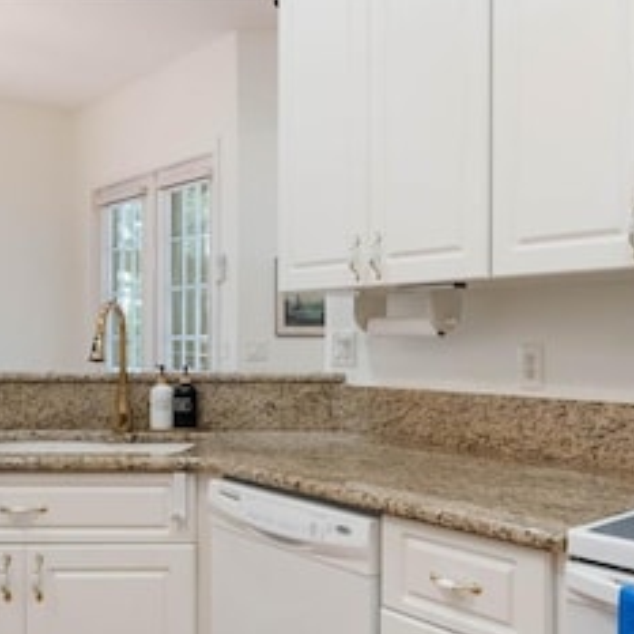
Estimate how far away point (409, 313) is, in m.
2.213
